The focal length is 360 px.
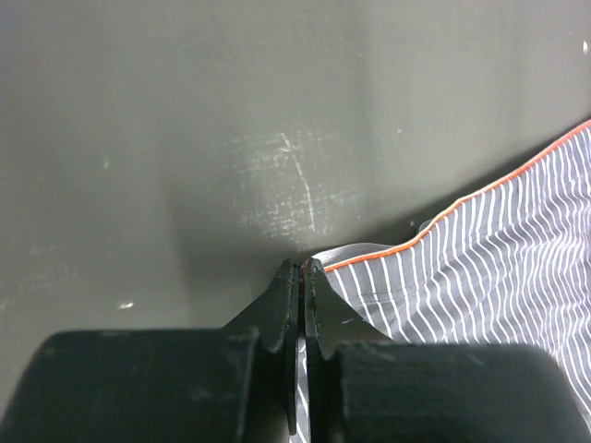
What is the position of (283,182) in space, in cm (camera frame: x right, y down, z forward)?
(-0.6, -1.6, 14.4)

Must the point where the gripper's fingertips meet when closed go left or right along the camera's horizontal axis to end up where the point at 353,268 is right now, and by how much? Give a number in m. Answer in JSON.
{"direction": "right", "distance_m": 0.023}

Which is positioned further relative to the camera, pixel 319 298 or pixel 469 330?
pixel 469 330

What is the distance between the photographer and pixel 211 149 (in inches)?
5.09

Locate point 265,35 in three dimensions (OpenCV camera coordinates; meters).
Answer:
(-0.013, -0.068, 0.130)

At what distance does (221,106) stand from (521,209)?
179mm

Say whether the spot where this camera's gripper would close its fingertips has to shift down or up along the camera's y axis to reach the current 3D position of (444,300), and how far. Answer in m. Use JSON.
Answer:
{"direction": "down", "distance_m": 0.023}

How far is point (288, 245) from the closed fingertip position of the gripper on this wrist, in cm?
1.1

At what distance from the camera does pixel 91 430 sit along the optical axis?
0.096 feet

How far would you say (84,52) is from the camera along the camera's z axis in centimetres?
10.7

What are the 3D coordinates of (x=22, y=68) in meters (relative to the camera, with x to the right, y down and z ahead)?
(-0.079, -0.044, 0.102)

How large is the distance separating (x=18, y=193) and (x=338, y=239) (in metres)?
0.12

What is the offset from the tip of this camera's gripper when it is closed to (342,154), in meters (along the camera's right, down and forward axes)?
(0.017, -0.048, 0.004)

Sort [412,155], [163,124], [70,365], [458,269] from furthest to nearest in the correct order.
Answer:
[458,269]
[412,155]
[163,124]
[70,365]

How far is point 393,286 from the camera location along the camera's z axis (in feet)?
0.58

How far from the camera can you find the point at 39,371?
0.03m

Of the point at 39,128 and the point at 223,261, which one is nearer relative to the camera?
the point at 39,128

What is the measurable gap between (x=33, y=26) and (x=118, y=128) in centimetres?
3.4

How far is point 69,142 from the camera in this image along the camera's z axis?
11.0cm

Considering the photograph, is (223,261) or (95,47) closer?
(95,47)

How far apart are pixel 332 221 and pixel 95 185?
9.1cm

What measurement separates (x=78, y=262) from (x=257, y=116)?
0.08m

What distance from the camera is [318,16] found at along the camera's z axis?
0.448 feet

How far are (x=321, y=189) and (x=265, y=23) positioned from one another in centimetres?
6.6

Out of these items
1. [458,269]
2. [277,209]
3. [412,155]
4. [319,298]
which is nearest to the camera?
[319,298]

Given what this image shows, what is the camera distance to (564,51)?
0.20m

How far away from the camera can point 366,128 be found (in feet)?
0.51
